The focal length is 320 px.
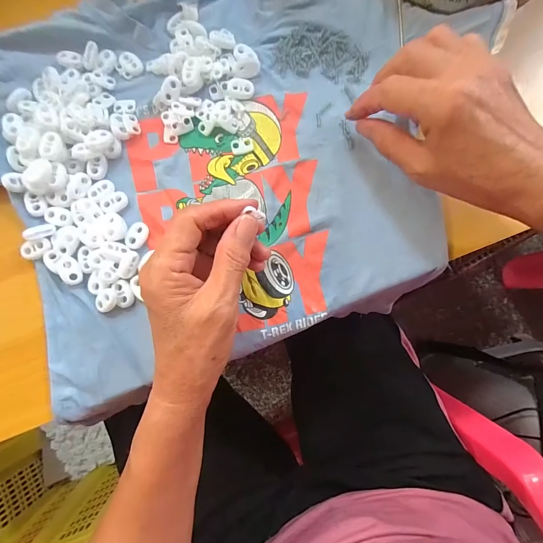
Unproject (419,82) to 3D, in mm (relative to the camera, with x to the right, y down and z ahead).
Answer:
(93, -119, 201)

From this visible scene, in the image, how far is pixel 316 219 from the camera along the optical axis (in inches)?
10.54

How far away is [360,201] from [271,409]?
24.80 inches

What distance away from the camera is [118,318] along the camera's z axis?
0.257 metres

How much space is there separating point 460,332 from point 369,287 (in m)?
0.644

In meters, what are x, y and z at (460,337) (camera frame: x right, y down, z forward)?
(0.456, 0.159, 0.769)

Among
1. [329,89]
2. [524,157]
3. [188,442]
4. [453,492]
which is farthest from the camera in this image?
[453,492]

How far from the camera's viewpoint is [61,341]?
0.253 metres

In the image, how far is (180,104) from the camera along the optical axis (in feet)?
0.885

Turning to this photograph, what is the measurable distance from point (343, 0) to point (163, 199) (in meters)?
0.242

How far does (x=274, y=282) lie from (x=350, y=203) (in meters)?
0.092

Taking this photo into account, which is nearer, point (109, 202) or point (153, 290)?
point (153, 290)

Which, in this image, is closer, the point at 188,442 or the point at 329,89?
the point at 188,442

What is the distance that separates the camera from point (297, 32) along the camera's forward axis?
28.0cm

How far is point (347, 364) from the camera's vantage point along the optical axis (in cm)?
40.3

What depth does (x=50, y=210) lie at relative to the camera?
0.848ft

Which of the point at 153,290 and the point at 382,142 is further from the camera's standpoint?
the point at 382,142

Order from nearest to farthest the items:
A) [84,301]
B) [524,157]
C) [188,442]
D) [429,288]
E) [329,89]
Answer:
1. [524,157]
2. [188,442]
3. [84,301]
4. [329,89]
5. [429,288]

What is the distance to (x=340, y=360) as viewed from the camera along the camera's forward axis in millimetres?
406

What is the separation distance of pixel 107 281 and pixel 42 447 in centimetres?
69.7

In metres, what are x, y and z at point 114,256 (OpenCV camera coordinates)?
(-0.124, -0.012, 0.252)

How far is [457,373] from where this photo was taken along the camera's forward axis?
0.679 meters

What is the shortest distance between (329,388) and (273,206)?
0.250 metres
